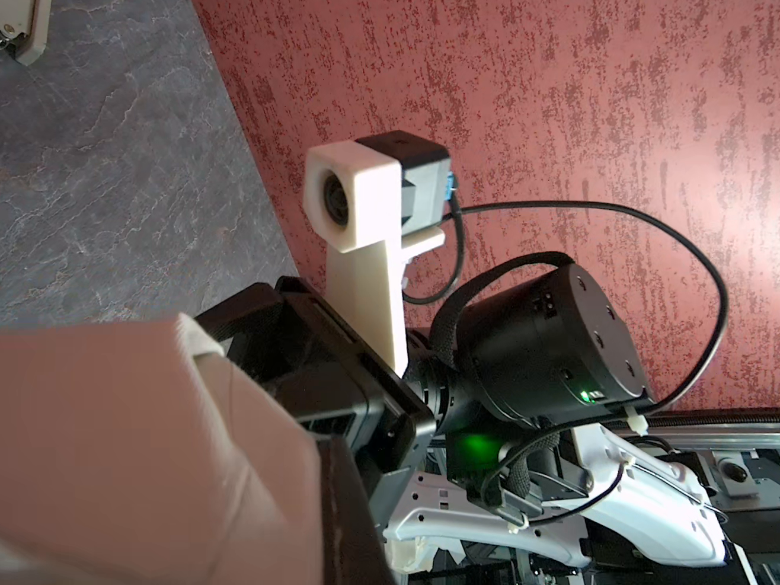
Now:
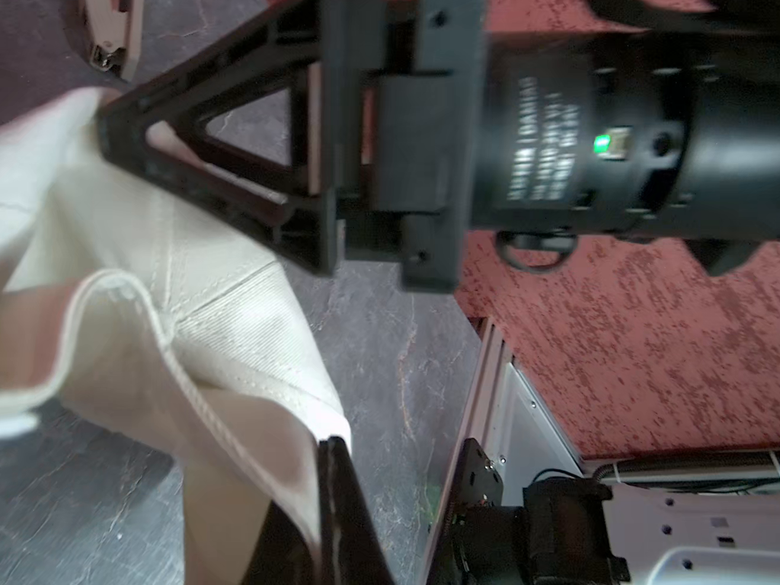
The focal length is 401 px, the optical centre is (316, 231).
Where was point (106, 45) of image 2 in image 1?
[6, 29]
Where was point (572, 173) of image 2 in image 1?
moved
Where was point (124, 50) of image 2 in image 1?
[27, 37]
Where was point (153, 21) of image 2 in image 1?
out of view
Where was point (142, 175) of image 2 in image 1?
moved
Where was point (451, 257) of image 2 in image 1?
moved
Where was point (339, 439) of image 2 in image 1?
moved
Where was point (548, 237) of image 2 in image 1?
moved
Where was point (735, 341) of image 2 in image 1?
hidden
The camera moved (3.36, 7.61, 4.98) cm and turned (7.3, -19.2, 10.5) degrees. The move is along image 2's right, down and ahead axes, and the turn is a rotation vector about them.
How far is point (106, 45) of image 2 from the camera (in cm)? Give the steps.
Same point in image 1: (6, 29)
Lens distortion: small, but non-square pixels can throw off triangulation
Depth ≈ 32.1 cm
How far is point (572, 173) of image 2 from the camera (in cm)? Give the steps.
Same point in image 1: it moved, so can't triangulate
Depth ≈ 10.2 cm
